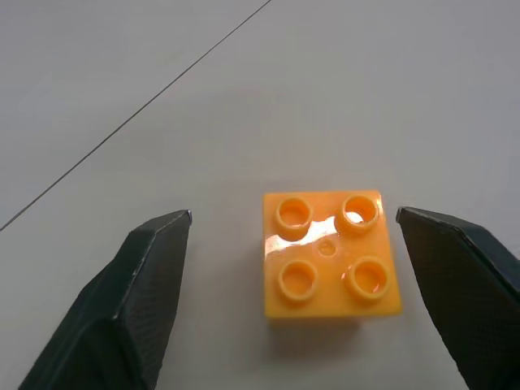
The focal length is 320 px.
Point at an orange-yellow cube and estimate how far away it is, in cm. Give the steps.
Position in the image: (329, 259)
Edge pixels: (264, 256), (391, 252)
Apparent size = sqrt((391 - 264)^2 + (256 - 252)^2) = 127 px
True size: about 3.4 cm
Depth = focal length * true size / apparent size = 320 * 3.4 / 127 = 8.6 cm
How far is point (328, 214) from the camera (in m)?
0.09
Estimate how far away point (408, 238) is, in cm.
9.2
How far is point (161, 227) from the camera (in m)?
0.08
